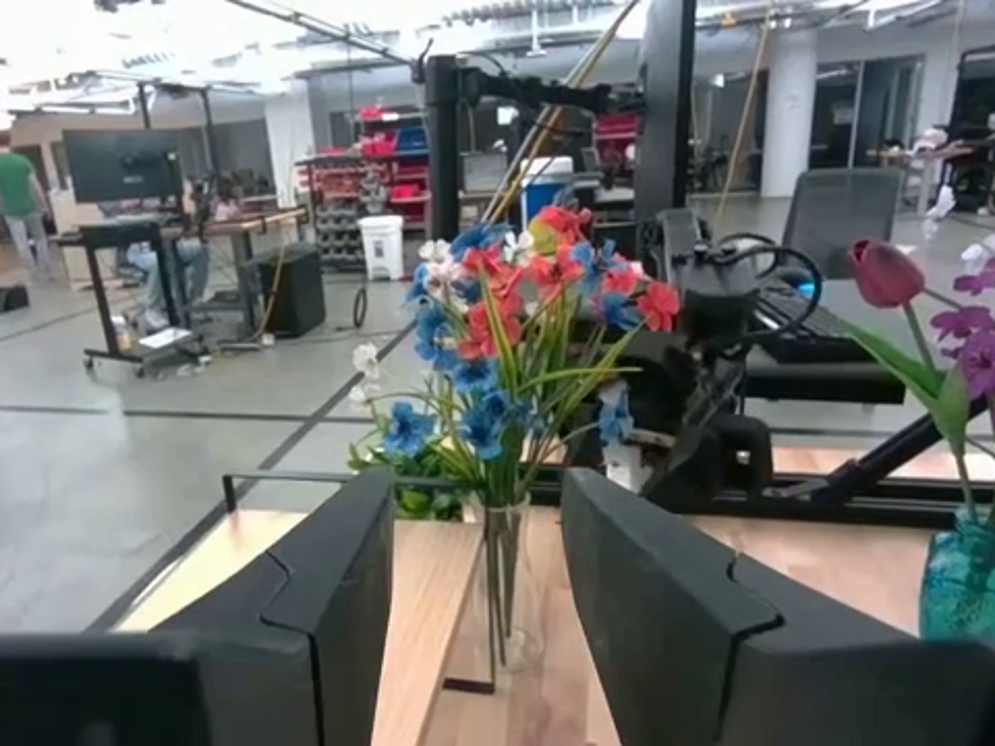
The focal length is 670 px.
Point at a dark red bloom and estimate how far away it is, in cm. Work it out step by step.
Location: (890, 278)
Edge pixels: (853, 245), (909, 300)
Span in pixels = √((909 - 853)² + (300 - 245)²) = 78 px
Physical span ≈ 4.8 cm
Distance = focal length · physical span / span in pixels = 670 · 4.8 / 78 = 41.2 cm
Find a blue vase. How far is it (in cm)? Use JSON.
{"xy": [981, 591], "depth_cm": 46.7}
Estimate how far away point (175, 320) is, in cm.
449.3
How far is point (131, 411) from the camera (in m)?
3.57
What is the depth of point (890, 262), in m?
0.41
